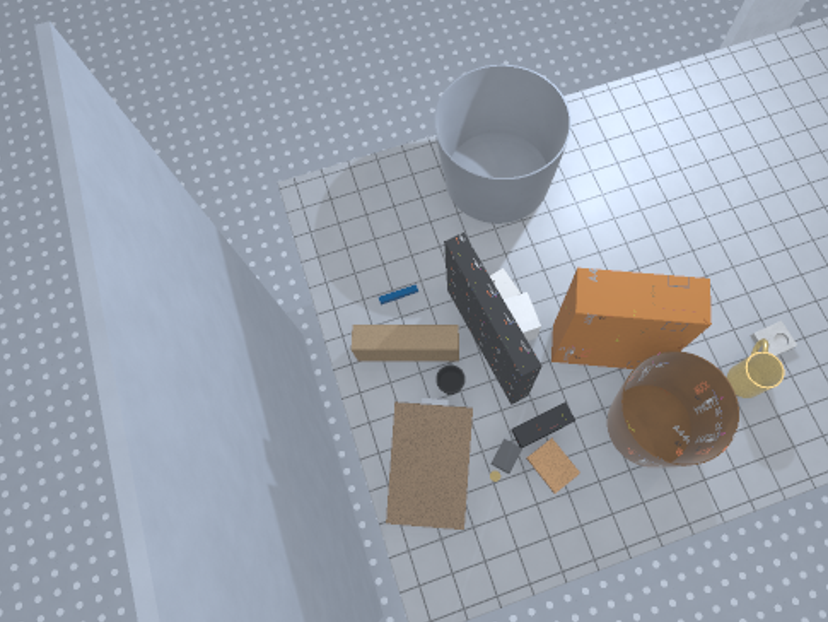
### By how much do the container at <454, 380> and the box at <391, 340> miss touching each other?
1.4 cm

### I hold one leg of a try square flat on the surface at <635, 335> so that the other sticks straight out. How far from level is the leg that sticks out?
0°

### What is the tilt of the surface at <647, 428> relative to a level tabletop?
0°

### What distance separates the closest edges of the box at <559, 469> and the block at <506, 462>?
1.4 cm

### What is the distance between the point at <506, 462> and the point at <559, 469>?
9.5 cm

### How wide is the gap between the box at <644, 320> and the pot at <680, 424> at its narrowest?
1.2 cm

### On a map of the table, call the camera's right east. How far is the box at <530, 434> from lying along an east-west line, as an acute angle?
25°

